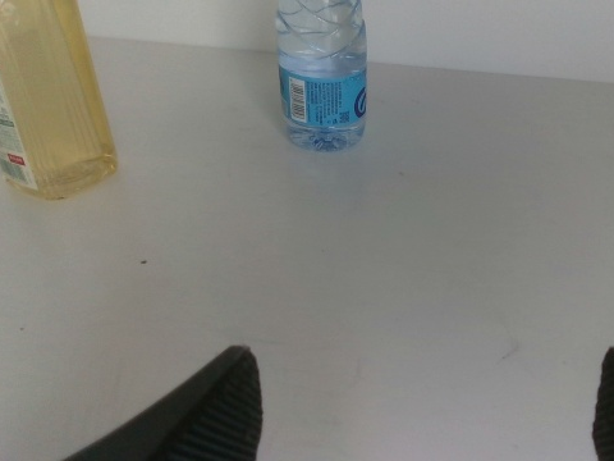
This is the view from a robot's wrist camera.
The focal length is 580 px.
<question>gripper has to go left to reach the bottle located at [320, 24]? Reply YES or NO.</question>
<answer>YES</answer>
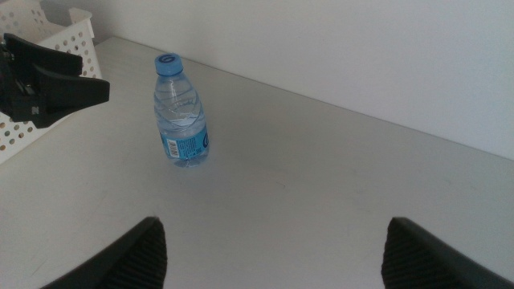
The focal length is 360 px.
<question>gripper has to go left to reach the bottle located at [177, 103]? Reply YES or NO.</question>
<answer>YES</answer>
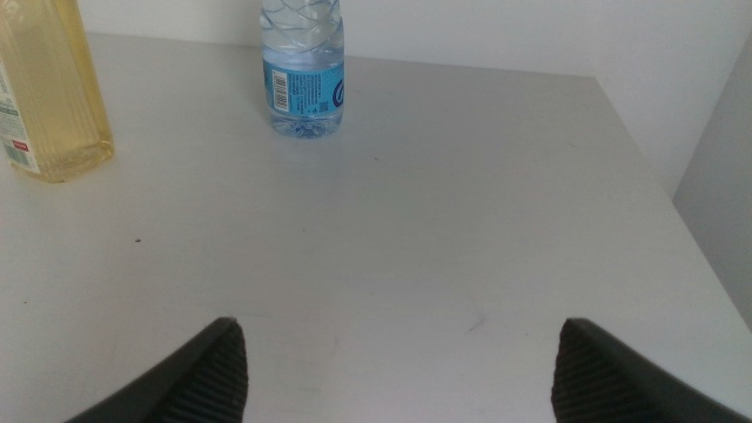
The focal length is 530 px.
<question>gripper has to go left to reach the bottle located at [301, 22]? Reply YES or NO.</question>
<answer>YES</answer>
